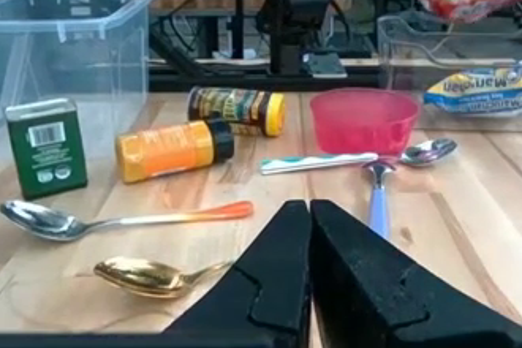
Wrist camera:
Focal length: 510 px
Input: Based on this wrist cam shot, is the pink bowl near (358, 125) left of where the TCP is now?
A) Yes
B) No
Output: B)
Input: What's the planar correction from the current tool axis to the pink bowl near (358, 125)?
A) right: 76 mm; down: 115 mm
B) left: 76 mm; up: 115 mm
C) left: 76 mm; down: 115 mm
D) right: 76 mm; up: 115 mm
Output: A)
